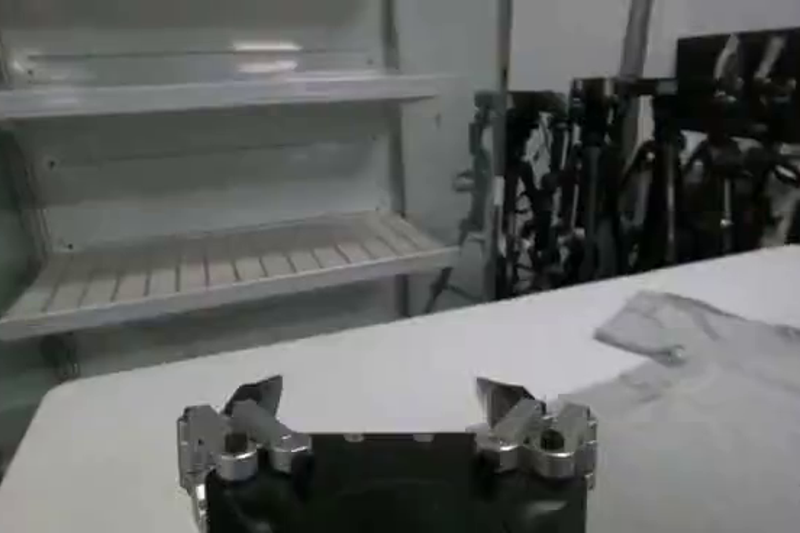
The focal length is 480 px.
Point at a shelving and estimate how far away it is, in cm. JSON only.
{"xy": [99, 287], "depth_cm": 95.9}
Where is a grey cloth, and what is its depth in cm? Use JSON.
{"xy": [705, 459], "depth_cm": 38.1}
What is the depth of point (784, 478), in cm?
35.9
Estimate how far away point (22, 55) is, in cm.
102.1
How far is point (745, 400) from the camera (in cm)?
44.7
